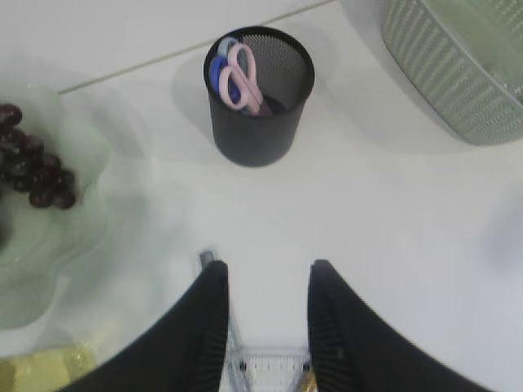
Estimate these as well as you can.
Operator: In its own camera frame, must the tool tip rise or drop to point straight at the ruler located at x=274, y=363?
Robot: Down
Operator: How far forward, along the gripper's axis, is the ruler located at x=274, y=363 from the tips of the jaws in inches?
Robot: 6.0 inches
